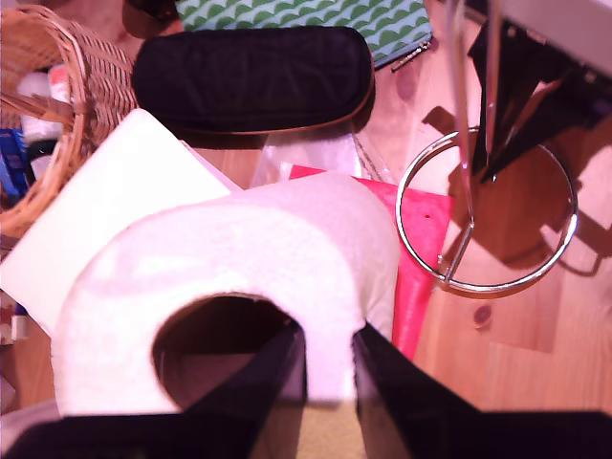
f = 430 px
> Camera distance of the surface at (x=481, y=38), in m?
The depth is 0.242 m.
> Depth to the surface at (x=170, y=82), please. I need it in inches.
Roughly 16.3 in from the viewpoint.
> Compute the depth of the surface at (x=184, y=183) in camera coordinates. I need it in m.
It's roughly 0.372 m from the lens.
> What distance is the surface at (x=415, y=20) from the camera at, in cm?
Roughly 39.3 cm.
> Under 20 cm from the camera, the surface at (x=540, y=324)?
no
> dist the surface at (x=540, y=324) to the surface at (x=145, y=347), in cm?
Close to 32.7 cm.
